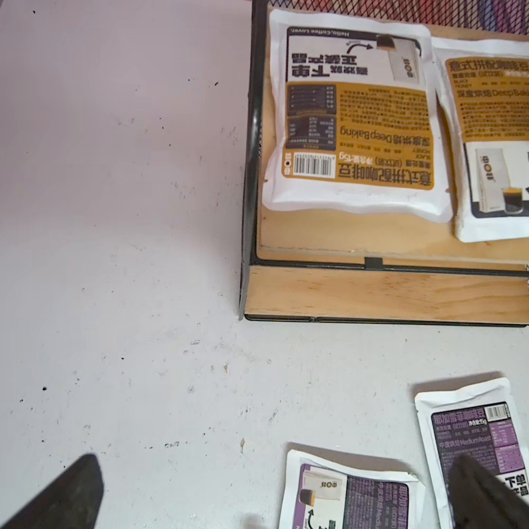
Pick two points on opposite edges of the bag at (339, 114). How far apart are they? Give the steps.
Actual size ≈ 8.8 cm
Opposite edges: (275, 112), (437, 119)
Apparent size = √((437 − 275)² + (119 − 112)²) = 162 px
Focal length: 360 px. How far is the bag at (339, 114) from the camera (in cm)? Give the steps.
Depth = focal length × actual size / apparent size = 360 × 8.8 / 162 = 19.6 cm
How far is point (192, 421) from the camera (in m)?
0.31
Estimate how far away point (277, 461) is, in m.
0.31
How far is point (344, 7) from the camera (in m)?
0.47
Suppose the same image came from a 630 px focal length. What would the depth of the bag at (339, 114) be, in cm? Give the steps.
Depth = focal length × actual size / apparent size = 630 × 8.8 / 162 = 34.2 cm
